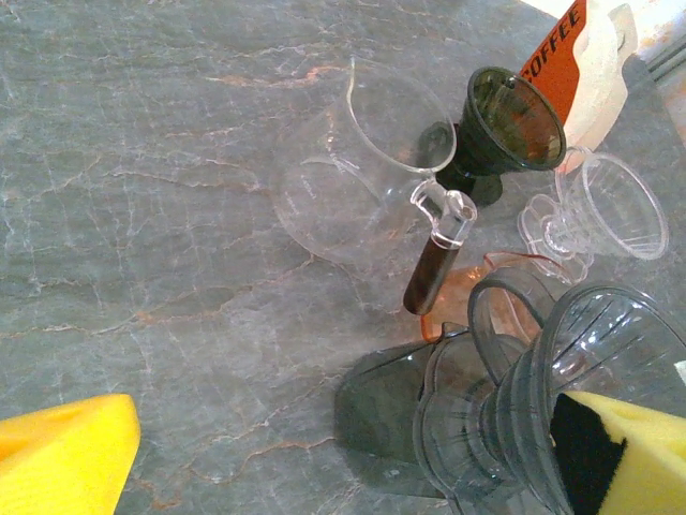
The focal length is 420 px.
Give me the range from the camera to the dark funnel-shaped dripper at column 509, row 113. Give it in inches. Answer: 15.4
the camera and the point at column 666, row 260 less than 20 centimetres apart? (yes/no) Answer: no
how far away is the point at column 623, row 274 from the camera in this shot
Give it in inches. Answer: 18.7
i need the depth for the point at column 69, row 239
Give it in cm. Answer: 25.1
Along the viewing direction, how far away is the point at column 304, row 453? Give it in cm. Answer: 26.0
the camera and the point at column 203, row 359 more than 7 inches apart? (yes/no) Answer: yes
